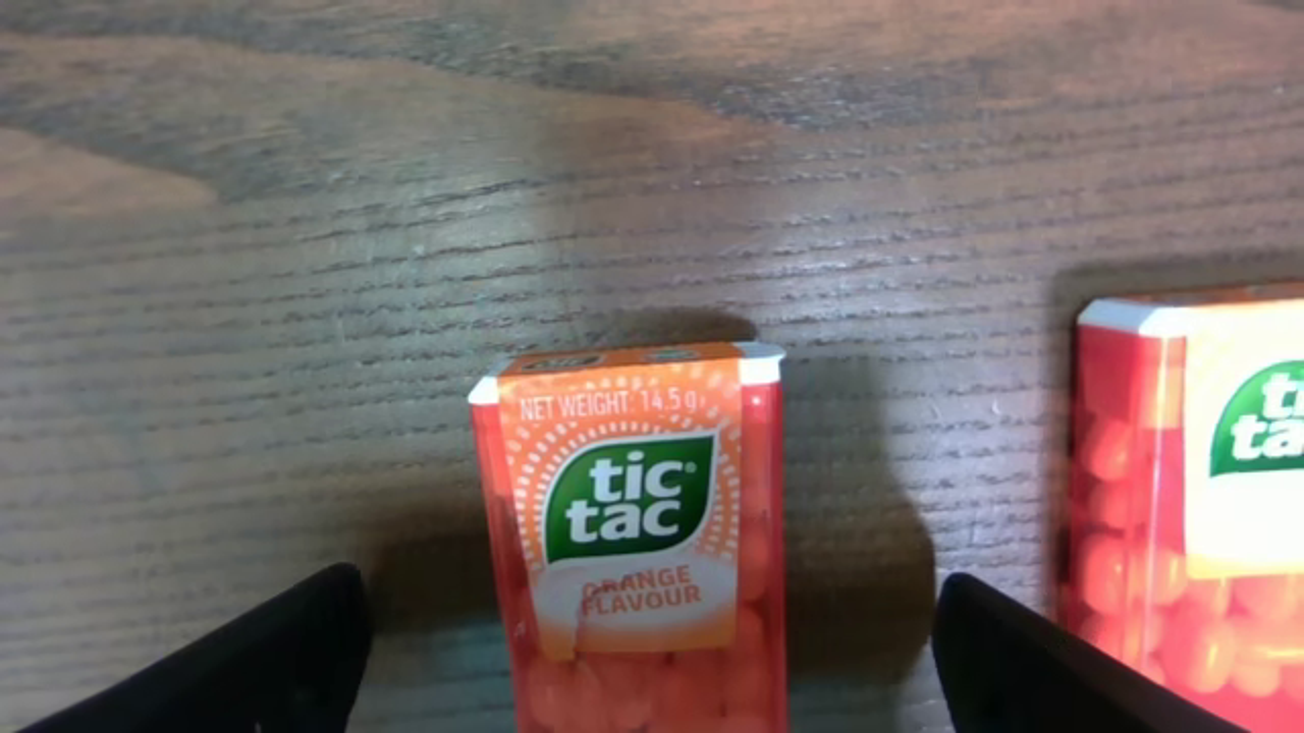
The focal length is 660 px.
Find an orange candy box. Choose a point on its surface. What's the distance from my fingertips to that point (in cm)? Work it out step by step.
Where the fingertips would meet: at (639, 612), depth ≈ 9.6 cm
Orange candy box: at (632, 434), depth ≈ 7.9 cm
Ahead = object depth − fingertip depth = 7.9 − 9.6 = -1.7 cm
Right of the fingertips ≈ -0.1 cm
Down from the fingertips ≈ -2.8 cm
Straight-line distance = √(ahead² + right² + down²) = √((-1.7)² + (-0.1)² + (-2.8)²) = 3.3 cm
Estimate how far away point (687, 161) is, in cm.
8.6
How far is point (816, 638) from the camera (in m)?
0.10
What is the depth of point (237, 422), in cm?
9.1
